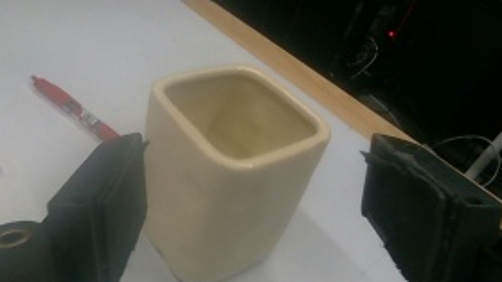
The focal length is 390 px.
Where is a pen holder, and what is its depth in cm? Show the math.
Location: (236, 137)
Edge pixels: (235, 274), (238, 68)
Span in the image = sqrt((238 - 235)^2 + (274 - 68)^2) = 206 px
Physical span ≈ 12.7 cm
Depth = focal length * physical span / span in the image = 390 * 12.7 / 206 = 24.0 cm
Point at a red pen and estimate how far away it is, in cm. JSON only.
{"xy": [45, 87], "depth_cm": 35.0}
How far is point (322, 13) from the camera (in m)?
1.53
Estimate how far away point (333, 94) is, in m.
0.52
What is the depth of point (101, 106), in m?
0.36
